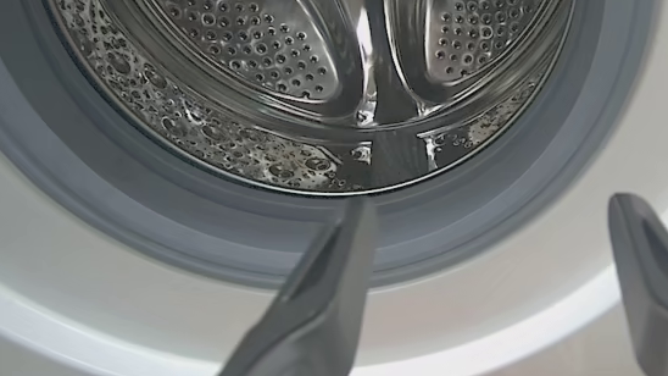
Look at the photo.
Question: The surface at (543, 293) is how far from the surface at (560, 368)?
a. 3.0 inches b. 1.5 inches
Answer: a

Question: The surface at (416, 371) is how far from the surface at (55, 263)?
a. 4.3 inches b. 17.9 inches c. 8.7 inches d. 2.1 inches
Answer: c

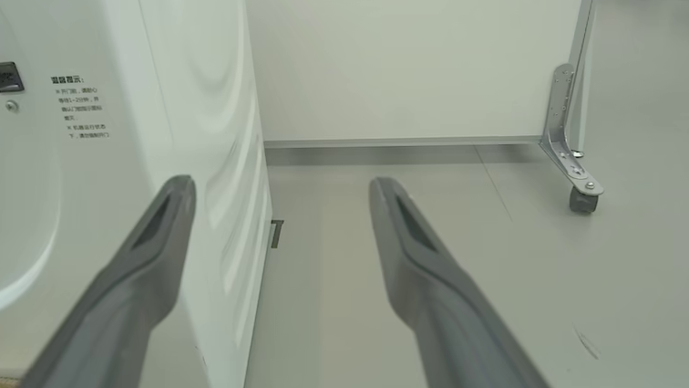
Question: The surface at (191, 103) is how far from the surface at (158, 1)?
a. 4.0 inches b. 5.8 inches
Answer: a

Question: The surface at (4, 17) is how far from the surface at (249, 256)?
a. 18.6 inches b. 9.2 inches
Answer: a

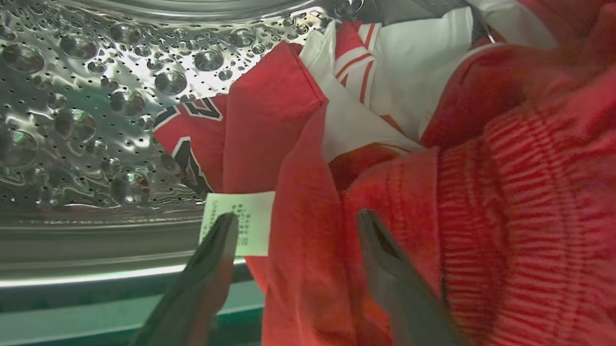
Question: The surface at (51, 142) is how far from the steel drum @ (51, 104)?
a. 2.4 inches b. 4.8 inches c. 9.7 inches d. 1.2 inches
Answer: d

Question: The surface at (532, 33) is how far from the surface at (106, 69)?
a. 21.9 inches b. 15.6 inches c. 8.0 inches d. 11.1 inches
Answer: d

